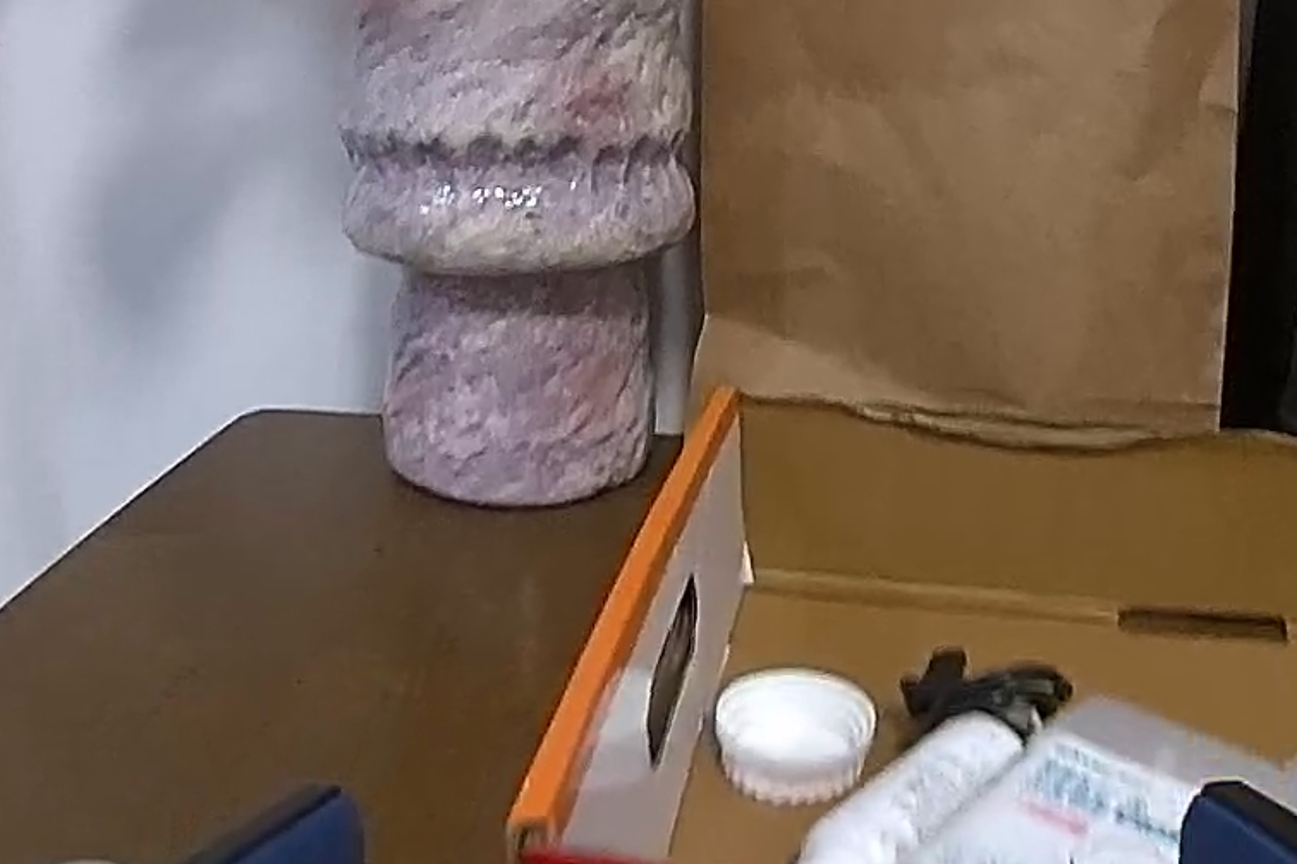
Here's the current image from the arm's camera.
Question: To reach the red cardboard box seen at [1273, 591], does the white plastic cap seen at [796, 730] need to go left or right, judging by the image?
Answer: Right

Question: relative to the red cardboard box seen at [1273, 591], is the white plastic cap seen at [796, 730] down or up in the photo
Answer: Down

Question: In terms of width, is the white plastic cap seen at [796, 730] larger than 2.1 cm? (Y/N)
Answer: Y

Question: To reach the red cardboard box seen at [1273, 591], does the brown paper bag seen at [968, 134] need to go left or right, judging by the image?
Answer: Right

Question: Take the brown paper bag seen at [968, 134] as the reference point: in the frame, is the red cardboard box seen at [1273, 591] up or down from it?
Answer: Down

